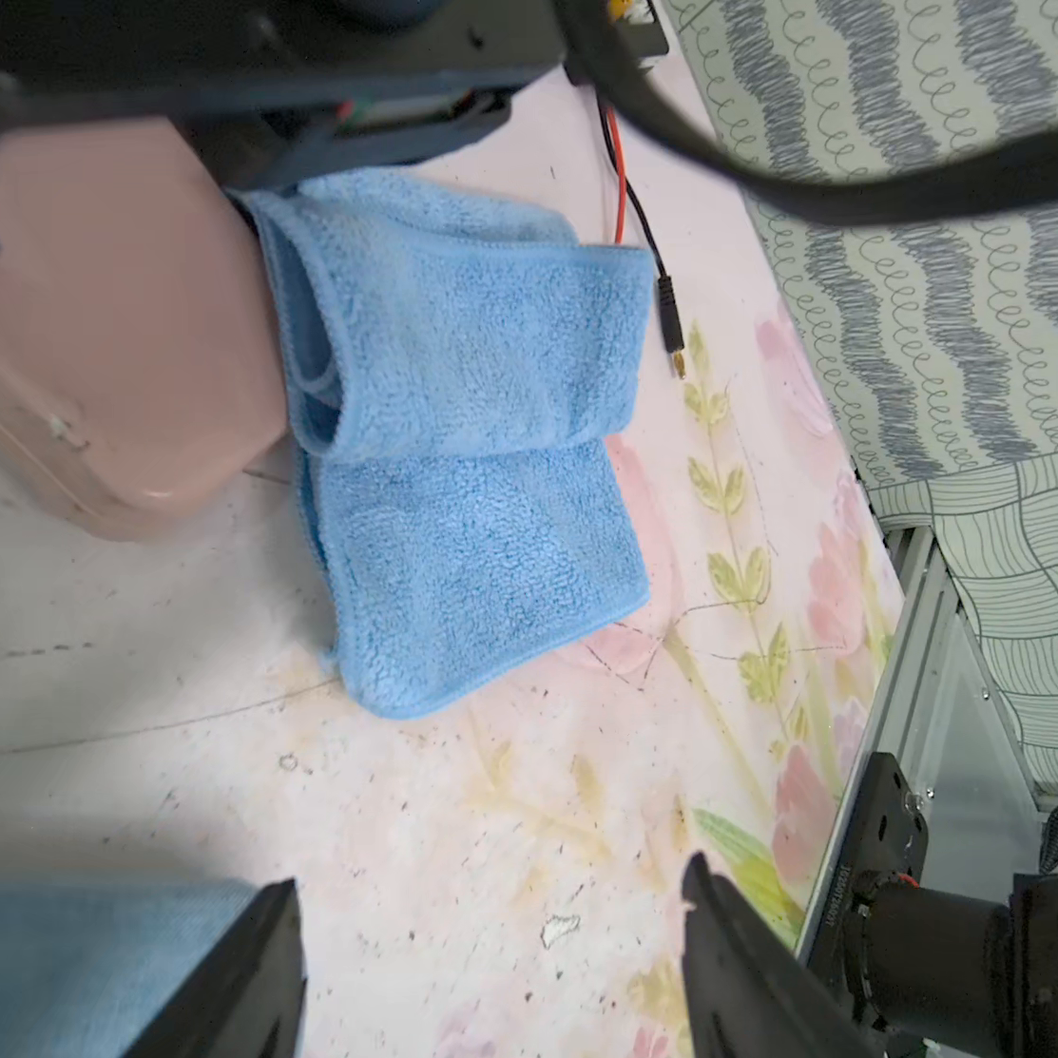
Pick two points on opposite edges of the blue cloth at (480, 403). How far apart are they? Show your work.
Physical size ≈ 13.9 cm
Endpoints: (438, 187), (530, 658)
Apparent size = √((530 - 438)² + (658 - 187)²) = 480 px
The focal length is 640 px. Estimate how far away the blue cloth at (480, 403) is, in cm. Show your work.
Depth = focal length × physical size / apparent size = 640 × 13.9 / 480 = 18.5 cm
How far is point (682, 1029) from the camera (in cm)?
25.2
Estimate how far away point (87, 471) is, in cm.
12.6
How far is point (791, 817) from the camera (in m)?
0.32
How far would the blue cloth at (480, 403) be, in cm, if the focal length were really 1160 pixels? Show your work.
Depth = focal length × physical size / apparent size = 1160 × 13.9 / 480 = 33.6 cm
